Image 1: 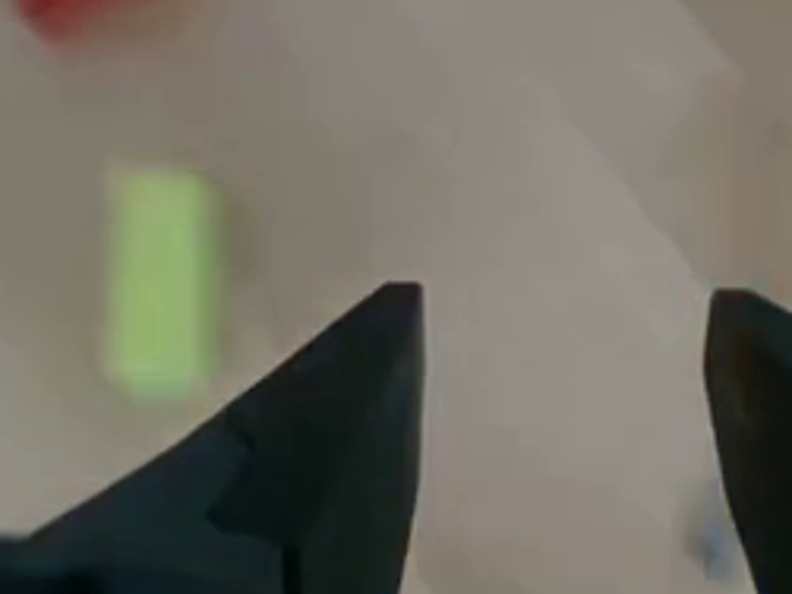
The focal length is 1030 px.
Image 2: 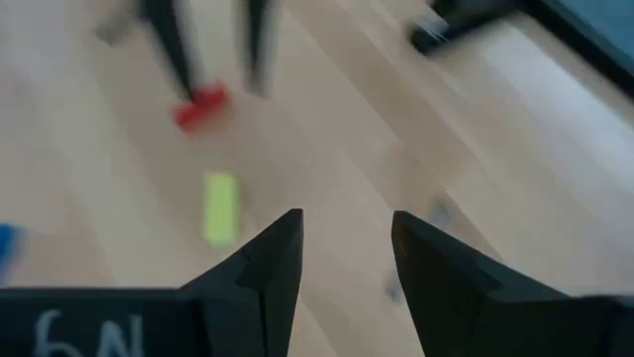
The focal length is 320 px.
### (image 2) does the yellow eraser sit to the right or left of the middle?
left

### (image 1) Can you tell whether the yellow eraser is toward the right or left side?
left

